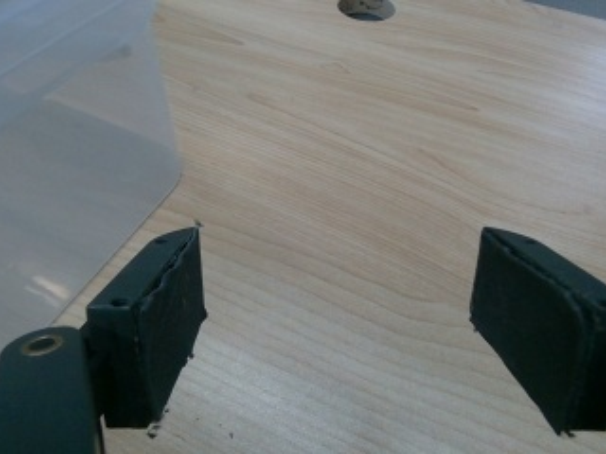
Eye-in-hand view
Is pixel (499, 322) less than 44mm out from the lens? Answer yes or no.
Answer:
No
Say the depth of pixel (69, 46).
Answer:
129mm
in the picture how much farther away pixel (279, 19) is than pixel (277, 318)
Answer:
155mm
What's the depth to pixel (78, 260)?
Answer:
173mm
How far away from the viewer does pixel (199, 424) sit?
Answer:
153mm
what is distance of pixel (582, 214) to the camera
Answer:
224mm
Could you work out the distance between pixel (78, 260) and pixel (279, 19)?
Answer:
256mm
